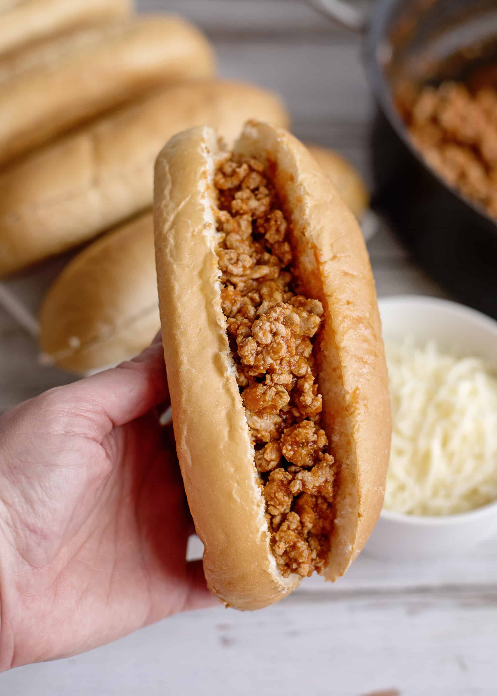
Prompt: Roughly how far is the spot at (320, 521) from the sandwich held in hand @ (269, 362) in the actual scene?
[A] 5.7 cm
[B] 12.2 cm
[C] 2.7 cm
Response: [A]

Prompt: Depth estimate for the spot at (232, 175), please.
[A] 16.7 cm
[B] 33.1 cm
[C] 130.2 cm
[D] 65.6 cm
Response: [B]

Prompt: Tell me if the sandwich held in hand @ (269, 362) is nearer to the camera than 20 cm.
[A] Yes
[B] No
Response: [B]

